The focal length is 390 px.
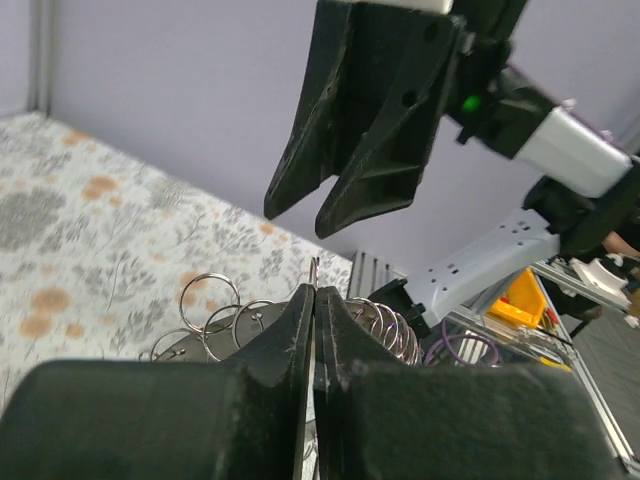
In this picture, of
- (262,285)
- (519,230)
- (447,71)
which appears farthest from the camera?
(262,285)

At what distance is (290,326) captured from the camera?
99 mm

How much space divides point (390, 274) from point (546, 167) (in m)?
0.49

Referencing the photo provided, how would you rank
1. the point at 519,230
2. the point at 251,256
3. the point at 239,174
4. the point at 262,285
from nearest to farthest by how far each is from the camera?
the point at 519,230
the point at 262,285
the point at 251,256
the point at 239,174

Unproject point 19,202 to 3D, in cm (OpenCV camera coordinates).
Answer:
(-44.5, -6.3, 56.4)

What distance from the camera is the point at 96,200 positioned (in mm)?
638

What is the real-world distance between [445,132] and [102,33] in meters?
0.67

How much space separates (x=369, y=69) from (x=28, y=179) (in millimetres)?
630

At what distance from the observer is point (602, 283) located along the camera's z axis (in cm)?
126.0

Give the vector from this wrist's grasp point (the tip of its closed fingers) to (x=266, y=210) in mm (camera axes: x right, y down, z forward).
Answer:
(-25, -36, 49)

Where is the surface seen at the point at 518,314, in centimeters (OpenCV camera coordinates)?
(44.5, 15.7, 87.6)

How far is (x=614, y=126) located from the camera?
2.141 feet

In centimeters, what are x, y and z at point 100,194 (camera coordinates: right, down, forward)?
(-37.6, -8.6, 65.2)

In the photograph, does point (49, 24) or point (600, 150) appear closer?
point (600, 150)

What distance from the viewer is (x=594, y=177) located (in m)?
0.41

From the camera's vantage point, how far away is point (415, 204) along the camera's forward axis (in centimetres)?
79.4

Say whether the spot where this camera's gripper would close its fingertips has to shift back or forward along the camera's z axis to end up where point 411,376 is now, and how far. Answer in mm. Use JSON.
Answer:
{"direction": "back", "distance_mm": 116}

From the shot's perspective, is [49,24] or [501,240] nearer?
[501,240]

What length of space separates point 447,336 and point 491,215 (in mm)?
258

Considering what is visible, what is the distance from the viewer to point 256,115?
2.454 ft

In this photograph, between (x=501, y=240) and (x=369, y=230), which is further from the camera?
(x=369, y=230)

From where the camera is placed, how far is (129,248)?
0.58 meters

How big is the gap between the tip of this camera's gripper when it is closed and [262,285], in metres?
0.51

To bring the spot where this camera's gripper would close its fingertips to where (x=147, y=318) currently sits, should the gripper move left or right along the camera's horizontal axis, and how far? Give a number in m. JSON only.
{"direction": "left", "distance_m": 0.224}

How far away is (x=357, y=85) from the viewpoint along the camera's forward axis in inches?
8.81

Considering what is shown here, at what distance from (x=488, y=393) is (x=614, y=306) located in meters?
1.56

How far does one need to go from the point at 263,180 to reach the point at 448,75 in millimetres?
645
